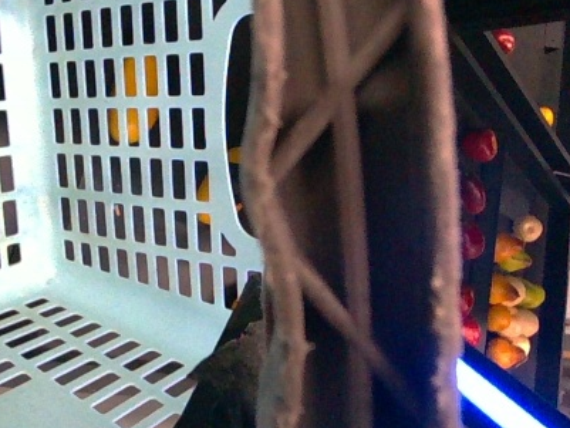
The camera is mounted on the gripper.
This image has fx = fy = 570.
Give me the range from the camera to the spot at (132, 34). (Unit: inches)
Its depth is about 11.4 inches.
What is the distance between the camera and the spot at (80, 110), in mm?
About 315 millimetres from the camera.
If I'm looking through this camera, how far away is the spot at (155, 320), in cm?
About 31.4 centimetres.
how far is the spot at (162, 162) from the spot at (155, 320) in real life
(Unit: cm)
8.9 centimetres or so.
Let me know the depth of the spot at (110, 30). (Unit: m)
Its depth is about 0.330 metres.
